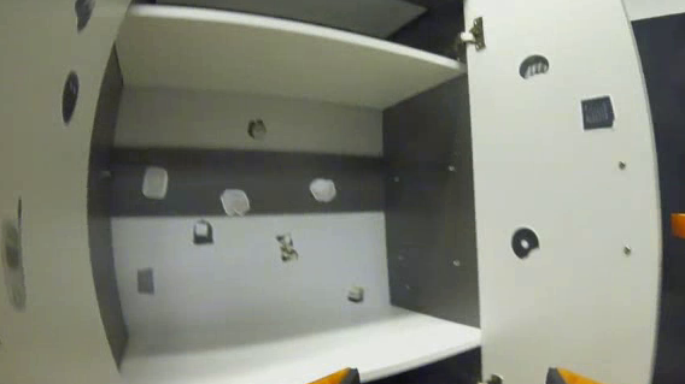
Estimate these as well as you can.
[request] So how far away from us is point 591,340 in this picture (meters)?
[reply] Roughly 0.324 meters from the viewpoint.
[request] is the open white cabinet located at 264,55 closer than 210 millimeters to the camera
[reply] no
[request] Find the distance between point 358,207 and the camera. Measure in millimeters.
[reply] Point 358,207 sits about 708 millimeters away.
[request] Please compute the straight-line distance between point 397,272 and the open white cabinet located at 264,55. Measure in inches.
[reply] About 18.5 inches apart.
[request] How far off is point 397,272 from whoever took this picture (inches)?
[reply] 27.0 inches from the camera.
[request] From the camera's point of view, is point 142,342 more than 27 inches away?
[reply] no
